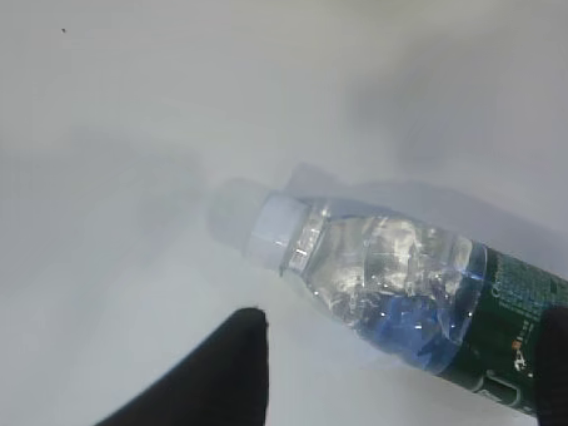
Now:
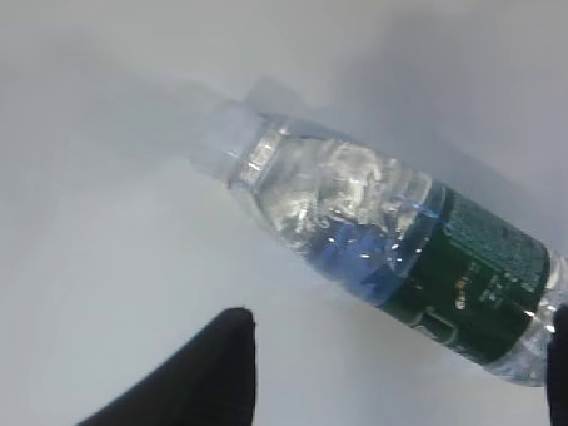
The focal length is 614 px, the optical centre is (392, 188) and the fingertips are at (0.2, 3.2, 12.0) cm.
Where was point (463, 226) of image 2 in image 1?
[510, 285]
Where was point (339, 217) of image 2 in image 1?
[388, 291]
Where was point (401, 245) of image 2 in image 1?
[452, 311]
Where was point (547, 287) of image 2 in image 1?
out of view
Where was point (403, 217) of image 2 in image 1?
[449, 283]
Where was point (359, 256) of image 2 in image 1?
[413, 327]
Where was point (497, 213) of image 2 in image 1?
[542, 268]
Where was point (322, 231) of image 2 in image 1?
[373, 307]
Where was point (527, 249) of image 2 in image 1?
out of view
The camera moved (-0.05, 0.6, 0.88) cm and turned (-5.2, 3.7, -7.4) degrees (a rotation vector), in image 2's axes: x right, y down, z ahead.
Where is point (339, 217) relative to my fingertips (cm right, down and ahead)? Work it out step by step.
Same point in image 1: (388, 291)
Lens distortion: small
Without the rotation = (388, 291) rotated by (5.2, -3.7, 7.4) degrees = (339, 231)
Shift in y = 231 - 217 = 14 px
Pixels from centre = 231 - 188 = 43 px
Depth = (focal length * move down - pixels from centre * move ahead) / shift = (614 * 0.6 - 43 * 0.88) / 14 = (368.4 - 37.84) / 14 = 330.56 / 14 = 23.6 cm
Right of the camera = (x - centre x) * depth / focal length = (339 - 392) * 23.6 / 614 = -2.0 cm
Down from the camera = (y - centre y) * depth / focal length = (217 - 188) * 23.6 / 614 = 1.1 cm
From the fingertips = (right, down, depth) - fingertips = (-2.0, 1.1, 23.6) - (0.2, 3.2, 12.0) = (-2.2, -2.1, 11.6) cm
Would the fingertips close on that exact spot? no
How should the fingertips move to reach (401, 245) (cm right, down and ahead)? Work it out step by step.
Same point in image 1: (452, 311)
Lens distortion: small
Without the rotation = (452, 311) rotated by (5.2, -3.7, 7.4) degrees = (399, 258)
Shift in y = 258 - 245 = 13 px
Pixels from centre = 258 - 188 = 70 px
Depth = (focal length * move down - pixels from centre * move ahead) / shift = (614 * 0.6 - 70 * 0.88) / 13 = (368.4 - 61.6) / 13 = 306.8 / 13 = 23.6 cm
Right of the camera = (x - centre x) * depth / focal length = (401 - 392) * 23.6 / 614 = 0.3 cm
Down from the camera = (y - centre y) * depth / focal length = (245 - 188) * 23.6 / 614 = 2.2 cm
From the fingertips = (right, down, depth) - fingertips = (0.3, 2.2, 23.6) - (0.2, 3.2, 12.0) = (0.1, -1.0, 11.6) cm
Would the fingertips close on that exact spot? no
